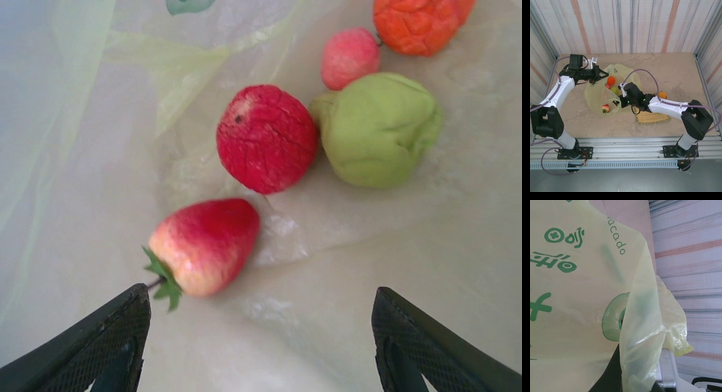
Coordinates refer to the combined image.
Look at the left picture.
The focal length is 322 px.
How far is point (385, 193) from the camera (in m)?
0.211
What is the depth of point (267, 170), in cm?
19.5
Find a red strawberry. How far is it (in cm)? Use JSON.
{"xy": [205, 245], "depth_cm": 18.9}
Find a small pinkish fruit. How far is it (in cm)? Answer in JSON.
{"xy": [348, 58], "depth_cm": 21.2}
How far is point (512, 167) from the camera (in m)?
0.189
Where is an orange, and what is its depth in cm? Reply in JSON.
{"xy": [420, 23], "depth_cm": 20.0}
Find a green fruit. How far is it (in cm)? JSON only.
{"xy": [379, 129], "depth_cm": 16.5}
